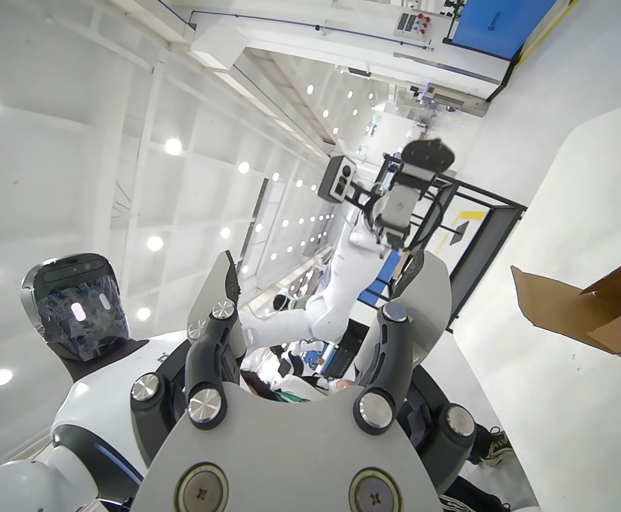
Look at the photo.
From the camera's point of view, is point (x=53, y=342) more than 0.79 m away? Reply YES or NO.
NO
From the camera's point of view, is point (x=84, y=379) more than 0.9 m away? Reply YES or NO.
NO
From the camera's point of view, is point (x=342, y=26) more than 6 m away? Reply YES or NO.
NO
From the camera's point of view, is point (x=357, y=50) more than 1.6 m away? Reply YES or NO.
YES
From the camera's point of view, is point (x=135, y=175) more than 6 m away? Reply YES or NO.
NO
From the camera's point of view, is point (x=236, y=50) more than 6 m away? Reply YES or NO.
NO
